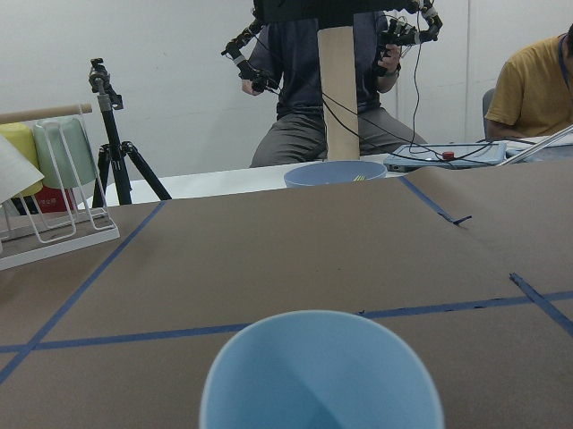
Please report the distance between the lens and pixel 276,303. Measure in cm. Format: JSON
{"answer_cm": 35.7}
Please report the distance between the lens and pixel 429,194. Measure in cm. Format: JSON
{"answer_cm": 59.3}
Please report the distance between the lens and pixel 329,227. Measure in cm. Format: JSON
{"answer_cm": 51.1}
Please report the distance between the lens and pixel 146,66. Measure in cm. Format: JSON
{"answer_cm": 232.5}
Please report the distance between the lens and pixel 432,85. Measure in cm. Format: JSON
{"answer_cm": 245.1}
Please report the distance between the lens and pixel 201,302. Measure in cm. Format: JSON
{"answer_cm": 37.2}
